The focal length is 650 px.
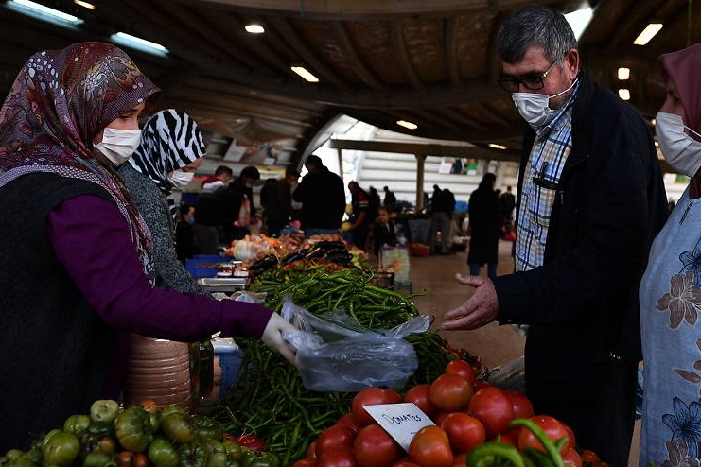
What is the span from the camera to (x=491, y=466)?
43.2 inches

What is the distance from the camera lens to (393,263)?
7670mm

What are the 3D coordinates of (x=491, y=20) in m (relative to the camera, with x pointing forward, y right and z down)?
(9.24, 2.04, -3.08)

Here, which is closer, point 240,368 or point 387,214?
point 240,368

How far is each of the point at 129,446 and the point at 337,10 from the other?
23.9 feet

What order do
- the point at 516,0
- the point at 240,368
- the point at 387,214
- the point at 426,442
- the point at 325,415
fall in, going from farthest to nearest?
1. the point at 387,214
2. the point at 516,0
3. the point at 240,368
4. the point at 325,415
5. the point at 426,442

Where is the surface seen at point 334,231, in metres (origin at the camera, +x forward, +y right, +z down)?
(9.34, -0.21, -0.03)

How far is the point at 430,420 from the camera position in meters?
1.77

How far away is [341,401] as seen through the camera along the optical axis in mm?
2123

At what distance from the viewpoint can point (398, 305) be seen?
8.39 feet

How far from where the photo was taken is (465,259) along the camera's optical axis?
733 inches

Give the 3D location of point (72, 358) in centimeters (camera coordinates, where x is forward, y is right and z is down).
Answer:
(185, -76, 34)

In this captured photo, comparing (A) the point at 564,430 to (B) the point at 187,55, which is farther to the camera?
(B) the point at 187,55

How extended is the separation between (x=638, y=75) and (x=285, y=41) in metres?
6.68

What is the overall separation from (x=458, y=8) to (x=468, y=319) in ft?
21.1

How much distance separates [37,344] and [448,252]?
19.2 m

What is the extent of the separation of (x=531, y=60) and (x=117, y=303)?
151cm

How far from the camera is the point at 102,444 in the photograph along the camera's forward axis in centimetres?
154

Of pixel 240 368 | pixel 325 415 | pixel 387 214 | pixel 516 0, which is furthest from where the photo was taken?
pixel 387 214

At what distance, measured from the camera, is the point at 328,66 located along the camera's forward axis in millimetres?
13053

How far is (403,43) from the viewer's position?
10.2m

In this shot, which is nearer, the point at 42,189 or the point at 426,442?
the point at 426,442

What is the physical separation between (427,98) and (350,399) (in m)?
12.4
